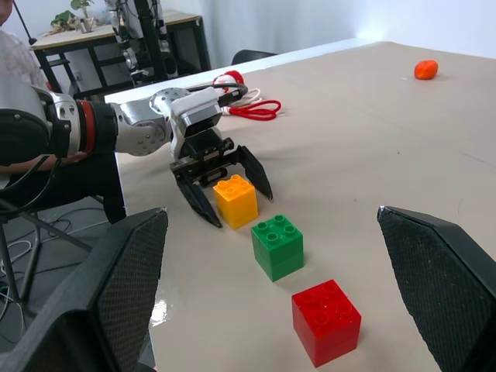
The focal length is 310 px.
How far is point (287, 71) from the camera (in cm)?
73.7
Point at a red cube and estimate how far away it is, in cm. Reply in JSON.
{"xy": [325, 319], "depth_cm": 17.5}
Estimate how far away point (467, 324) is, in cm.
6.2
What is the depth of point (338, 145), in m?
0.415
